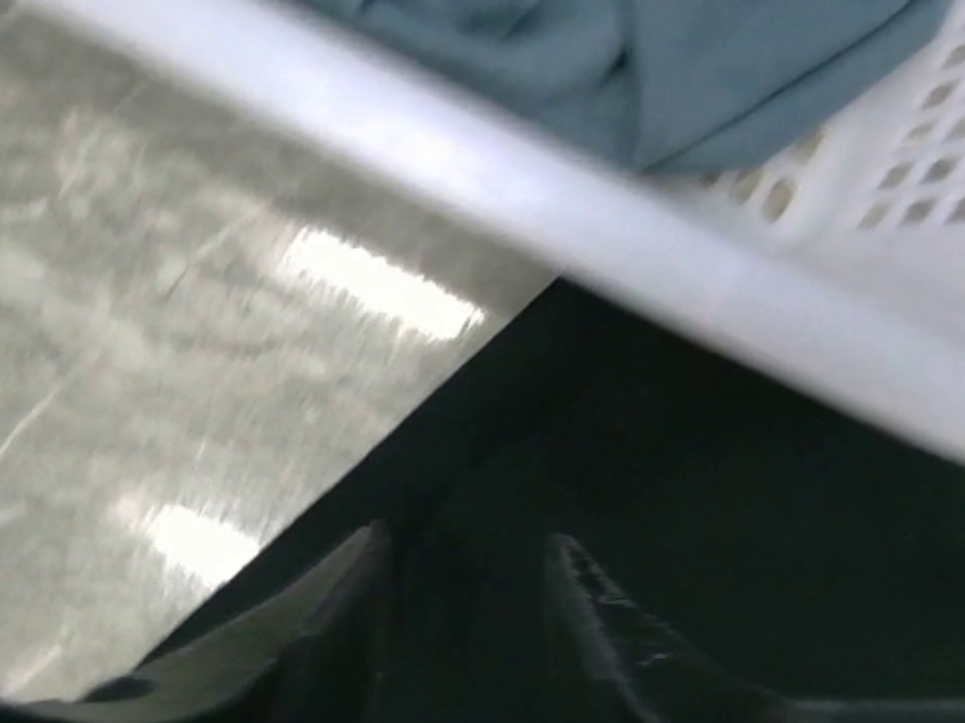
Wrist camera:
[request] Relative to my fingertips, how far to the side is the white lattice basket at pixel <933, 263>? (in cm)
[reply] Probably 9.5 cm right.
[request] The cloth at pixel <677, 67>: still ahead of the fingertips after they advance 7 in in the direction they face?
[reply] No.
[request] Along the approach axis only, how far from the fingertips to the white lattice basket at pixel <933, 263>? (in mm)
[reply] 54 mm or so.
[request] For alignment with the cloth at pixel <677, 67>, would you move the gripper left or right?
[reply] Looks like right.
